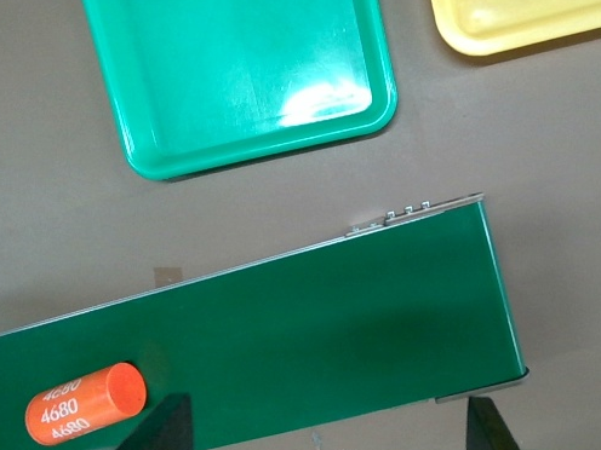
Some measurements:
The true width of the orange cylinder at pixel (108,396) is 4.4 cm.
